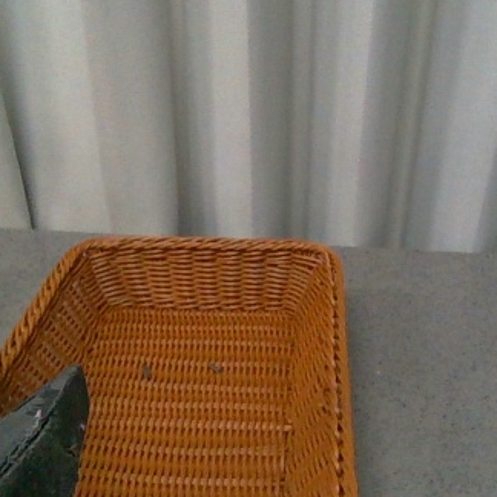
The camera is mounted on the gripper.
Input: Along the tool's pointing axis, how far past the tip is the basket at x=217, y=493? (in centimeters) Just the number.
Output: 18.5
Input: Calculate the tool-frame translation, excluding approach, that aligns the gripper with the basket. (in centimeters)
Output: left by 4.8 and down by 26.8
